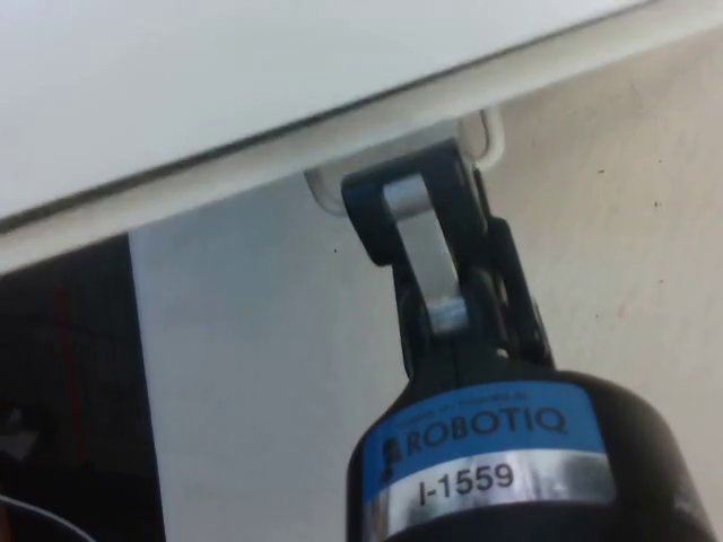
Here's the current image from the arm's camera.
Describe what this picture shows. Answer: A black robot gripper with a printed label is at a pale handle beneath the edge of a white panel, with a light surface behind it and a dark area at the left.
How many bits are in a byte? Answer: Eight
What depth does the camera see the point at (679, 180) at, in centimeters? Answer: Approximately 49.9 cm.
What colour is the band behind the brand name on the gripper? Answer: Blue
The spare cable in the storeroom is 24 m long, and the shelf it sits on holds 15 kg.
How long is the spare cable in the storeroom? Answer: 24 m
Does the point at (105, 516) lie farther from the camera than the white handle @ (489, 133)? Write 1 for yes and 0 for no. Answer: 1
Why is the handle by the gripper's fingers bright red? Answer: It isn't red; it's white.
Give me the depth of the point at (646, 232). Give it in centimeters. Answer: The point at (646, 232) sits about 51.6 cm away.
